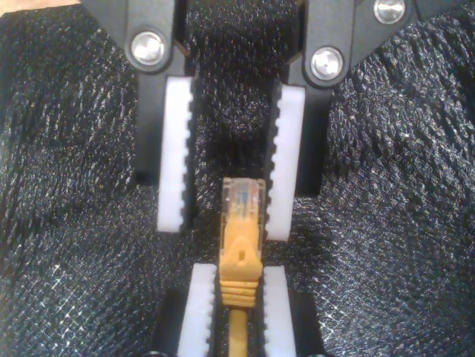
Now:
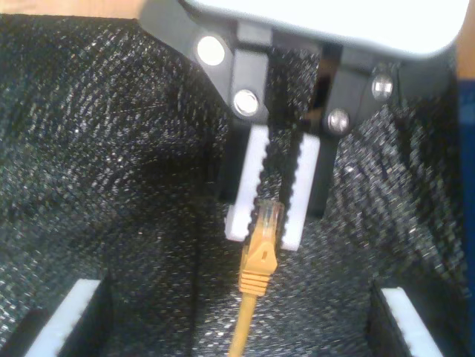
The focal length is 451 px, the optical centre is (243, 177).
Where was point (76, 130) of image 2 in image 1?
[92, 127]
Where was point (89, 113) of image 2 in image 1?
[103, 107]
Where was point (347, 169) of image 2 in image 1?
[403, 135]
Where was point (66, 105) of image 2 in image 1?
[78, 101]
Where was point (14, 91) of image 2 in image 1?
[24, 93]
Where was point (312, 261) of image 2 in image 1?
[371, 247]
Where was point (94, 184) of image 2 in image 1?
[116, 184]
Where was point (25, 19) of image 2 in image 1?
[28, 15]
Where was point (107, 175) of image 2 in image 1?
[129, 172]
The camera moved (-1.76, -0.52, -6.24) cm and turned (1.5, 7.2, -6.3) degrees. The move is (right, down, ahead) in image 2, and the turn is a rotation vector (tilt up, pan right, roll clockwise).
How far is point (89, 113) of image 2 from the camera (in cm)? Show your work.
In image 1: (103, 107)
Lens distortion: small
Without the rotation = (103, 107) rotated by (-1.5, -7.2, 6.3) degrees = (47, 97)
Disparity in x = 47 − 89 = -42 px
Pixels from centre = 47 − 243 = -196 px
Depth = (focal length × move right − pixels from centre × move ahead) / disparity = (451 × (-1.76) − (-196) × (-6.24)) / (-42) = (-793.76 − 1223.04) / (-42) = -2016.8 / (-42) = 48.0 cm
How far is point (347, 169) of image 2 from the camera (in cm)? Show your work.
In image 1: (403, 135)
Lens distortion: small
Without the rotation = (403, 135) rotated by (-1.5, -7.2, 6.3) degrees = (344, 162)
Disparity in y = 162 − 169 = -7 px, too small to triangulate
Estimated depth ≈ 48.5 cm
